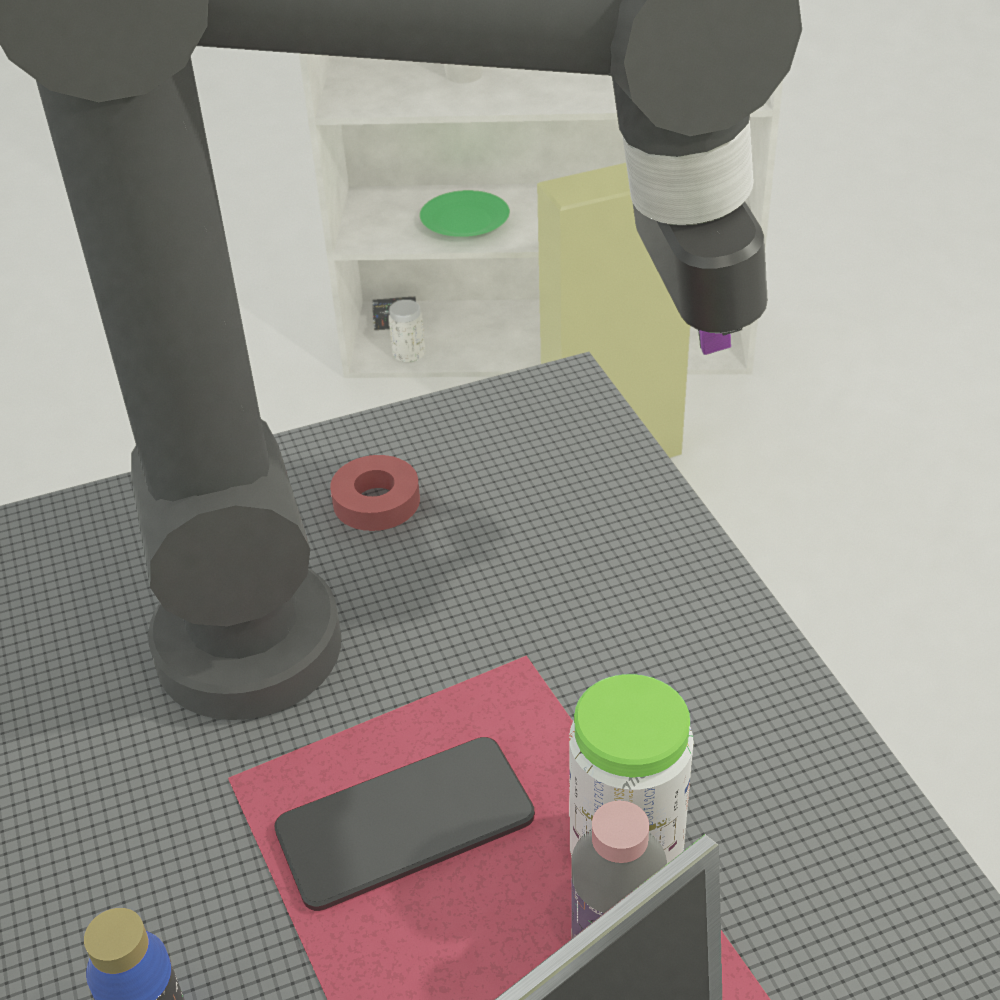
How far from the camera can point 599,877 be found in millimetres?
736

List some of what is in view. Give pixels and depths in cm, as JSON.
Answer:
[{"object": "bottle", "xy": [127, 960], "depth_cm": 70.3}]

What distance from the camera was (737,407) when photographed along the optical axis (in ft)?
8.335

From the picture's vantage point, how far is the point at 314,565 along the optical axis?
3.449 ft

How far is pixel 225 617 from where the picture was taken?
886 mm

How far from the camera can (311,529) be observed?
42.57 inches

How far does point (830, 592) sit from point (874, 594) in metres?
0.068

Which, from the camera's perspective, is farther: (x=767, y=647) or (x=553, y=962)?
(x=767, y=647)

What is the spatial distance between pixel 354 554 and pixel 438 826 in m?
0.266

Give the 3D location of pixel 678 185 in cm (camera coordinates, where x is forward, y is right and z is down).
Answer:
(80.1, 10.3, -18.1)

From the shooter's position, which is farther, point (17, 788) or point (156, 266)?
point (17, 788)

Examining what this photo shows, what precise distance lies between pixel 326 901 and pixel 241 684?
6.49 inches

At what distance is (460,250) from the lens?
97.05 inches

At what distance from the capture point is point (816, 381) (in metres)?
2.590

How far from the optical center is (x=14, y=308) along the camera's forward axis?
113.10 inches

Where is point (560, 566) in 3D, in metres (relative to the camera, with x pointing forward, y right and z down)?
(1.041, 0.045, 0.050)

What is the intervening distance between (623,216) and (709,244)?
1.297m
